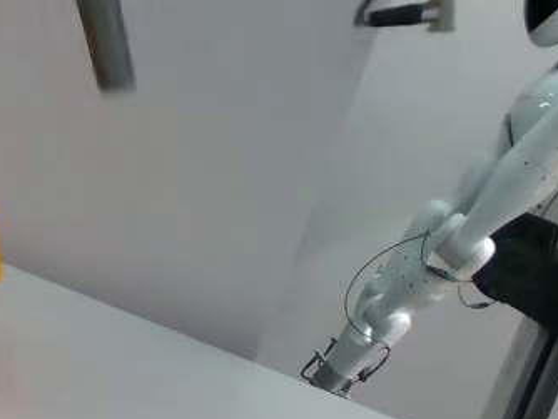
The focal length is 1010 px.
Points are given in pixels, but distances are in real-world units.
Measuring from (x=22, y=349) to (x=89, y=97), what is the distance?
0.269 meters

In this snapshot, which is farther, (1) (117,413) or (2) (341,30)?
(2) (341,30)

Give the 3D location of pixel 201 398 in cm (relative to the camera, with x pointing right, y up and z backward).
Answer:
(-4.6, -11.4, -60.9)

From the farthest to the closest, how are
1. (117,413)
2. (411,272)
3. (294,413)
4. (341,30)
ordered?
(411,272)
(341,30)
(294,413)
(117,413)

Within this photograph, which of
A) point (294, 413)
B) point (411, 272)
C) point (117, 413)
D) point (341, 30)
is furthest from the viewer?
point (411, 272)

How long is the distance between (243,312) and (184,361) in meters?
0.126

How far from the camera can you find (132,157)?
785 millimetres

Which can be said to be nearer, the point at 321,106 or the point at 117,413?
the point at 117,413

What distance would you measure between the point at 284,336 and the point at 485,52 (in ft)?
2.748

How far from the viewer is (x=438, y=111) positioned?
2.501 m

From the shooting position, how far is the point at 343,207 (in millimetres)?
2554

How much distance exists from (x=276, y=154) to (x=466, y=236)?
3.731 ft

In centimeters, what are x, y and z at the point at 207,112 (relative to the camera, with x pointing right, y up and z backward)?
(-5.4, 7.5, -78.1)

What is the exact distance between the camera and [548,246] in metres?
1.996

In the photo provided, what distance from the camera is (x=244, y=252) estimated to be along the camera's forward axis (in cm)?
78.9

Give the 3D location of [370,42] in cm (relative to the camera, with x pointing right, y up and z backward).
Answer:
(6.7, 12.5, -77.9)

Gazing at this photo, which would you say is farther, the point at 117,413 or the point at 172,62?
the point at 172,62

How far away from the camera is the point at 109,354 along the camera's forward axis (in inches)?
24.62

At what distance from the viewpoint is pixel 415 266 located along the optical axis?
73.92 inches

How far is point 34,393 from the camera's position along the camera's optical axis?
20.26 inches

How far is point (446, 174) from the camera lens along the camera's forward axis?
2508 millimetres

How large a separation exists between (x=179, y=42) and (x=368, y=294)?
1.260 metres

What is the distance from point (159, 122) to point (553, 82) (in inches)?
52.63
